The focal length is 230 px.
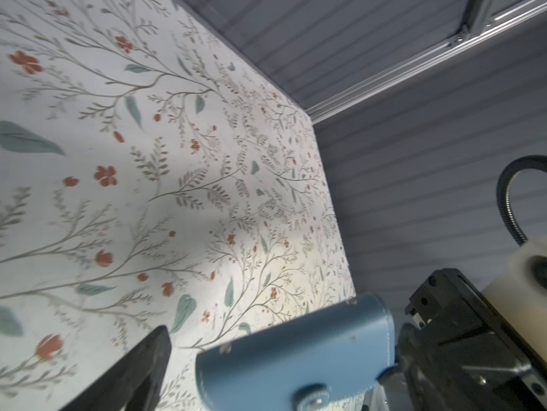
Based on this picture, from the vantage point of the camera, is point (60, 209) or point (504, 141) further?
point (504, 141)

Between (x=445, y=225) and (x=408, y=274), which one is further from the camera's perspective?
(x=408, y=274)

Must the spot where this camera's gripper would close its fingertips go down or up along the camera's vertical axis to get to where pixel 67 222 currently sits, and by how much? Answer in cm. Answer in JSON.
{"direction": "up", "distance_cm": 4.0}

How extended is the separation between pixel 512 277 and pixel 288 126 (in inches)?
18.96

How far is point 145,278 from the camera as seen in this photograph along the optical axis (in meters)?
0.194

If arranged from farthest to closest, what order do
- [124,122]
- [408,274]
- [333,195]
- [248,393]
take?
[333,195]
[408,274]
[124,122]
[248,393]

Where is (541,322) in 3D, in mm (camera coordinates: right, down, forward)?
(172, 70, 139)

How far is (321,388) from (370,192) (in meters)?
0.649

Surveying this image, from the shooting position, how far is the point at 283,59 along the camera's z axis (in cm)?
52.7

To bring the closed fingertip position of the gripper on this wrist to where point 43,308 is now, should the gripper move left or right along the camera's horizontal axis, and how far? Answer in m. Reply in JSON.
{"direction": "left", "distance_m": 0.139}

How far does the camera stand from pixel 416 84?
636 millimetres

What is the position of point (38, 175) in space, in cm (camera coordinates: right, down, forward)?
(-15.1, -1.8, 15.5)

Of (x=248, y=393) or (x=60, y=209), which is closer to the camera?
(x=248, y=393)

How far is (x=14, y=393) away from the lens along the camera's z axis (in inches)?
4.93

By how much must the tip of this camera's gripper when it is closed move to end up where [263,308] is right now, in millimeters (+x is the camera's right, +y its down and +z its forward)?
(-16, 78, 216)

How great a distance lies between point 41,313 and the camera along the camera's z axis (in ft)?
0.461

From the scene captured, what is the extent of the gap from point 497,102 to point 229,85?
0.652 m

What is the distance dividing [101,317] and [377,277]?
2.301 ft

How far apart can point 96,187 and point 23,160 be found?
0.040 meters

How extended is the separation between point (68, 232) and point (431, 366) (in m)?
0.210

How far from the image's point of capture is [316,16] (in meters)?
0.437

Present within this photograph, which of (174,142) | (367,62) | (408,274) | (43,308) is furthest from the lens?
(408,274)

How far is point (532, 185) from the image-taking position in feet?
1.695

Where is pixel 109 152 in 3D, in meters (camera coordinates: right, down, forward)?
(-0.134, -0.040, 0.195)

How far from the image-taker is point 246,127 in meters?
0.387

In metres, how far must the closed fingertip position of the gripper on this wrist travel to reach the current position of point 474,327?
0.146

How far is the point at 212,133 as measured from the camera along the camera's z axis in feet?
1.023
